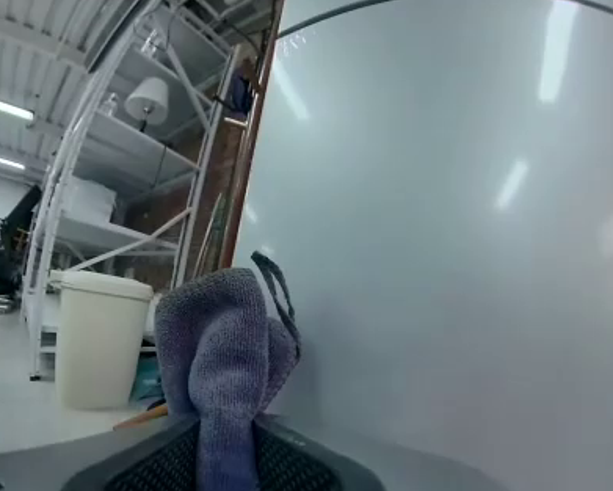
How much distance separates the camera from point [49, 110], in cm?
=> 219.7 centimeters
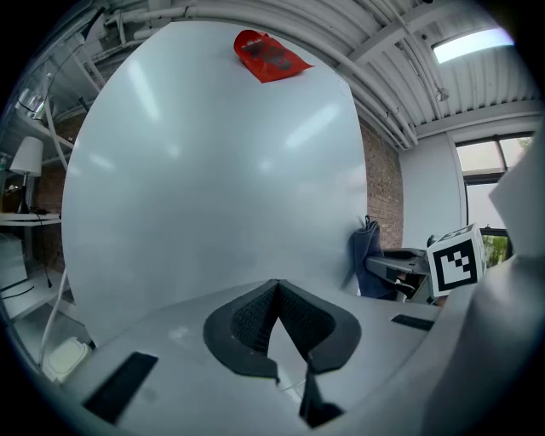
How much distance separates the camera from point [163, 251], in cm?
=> 10.4 centimeters
